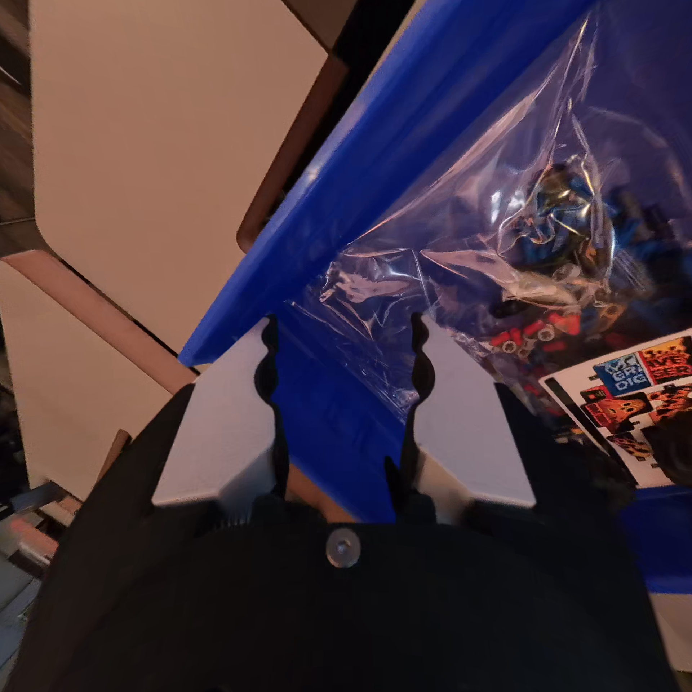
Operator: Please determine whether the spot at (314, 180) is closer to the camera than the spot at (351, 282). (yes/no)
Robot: Yes.
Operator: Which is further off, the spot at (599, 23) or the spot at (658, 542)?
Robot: The spot at (658, 542).
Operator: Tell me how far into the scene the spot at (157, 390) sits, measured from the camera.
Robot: 28 cm.
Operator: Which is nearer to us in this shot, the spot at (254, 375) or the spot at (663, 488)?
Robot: The spot at (254, 375).
